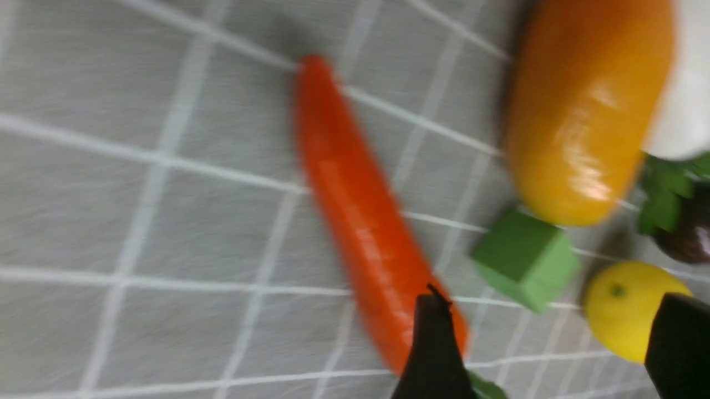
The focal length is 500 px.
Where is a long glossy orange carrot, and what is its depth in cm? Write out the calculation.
Location: (366, 221)
Edges: (328, 228), (393, 195)
Size in the image = √((393 − 328)² + (228 − 195)²) = 73 px
Real size ≈ 2.6 cm
Depth = focal length × real size / size in the image = 500 × 2.6 / 73 = 17.8 cm
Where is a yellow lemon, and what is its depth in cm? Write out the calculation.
Location: (623, 308)
Edges: (601, 343), (657, 266)
Size in the image = √((657 − 601)² + (343 − 266)²) = 95 px
Real size ≈ 6.1 cm
Depth = focal length × real size / size in the image = 500 × 6.1 / 95 = 32.1 cm
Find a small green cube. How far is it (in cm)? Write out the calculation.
Location: (524, 260)
Edges: (489, 229), (564, 286)
Size in the image = √((564 − 489)² + (286 − 229)²) = 94 px
Real size ≈ 4.5 cm
Depth = focal length × real size / size in the image = 500 × 4.5 / 94 = 23.9 cm
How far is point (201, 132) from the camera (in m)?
0.154
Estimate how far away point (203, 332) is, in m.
0.176
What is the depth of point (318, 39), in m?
0.169
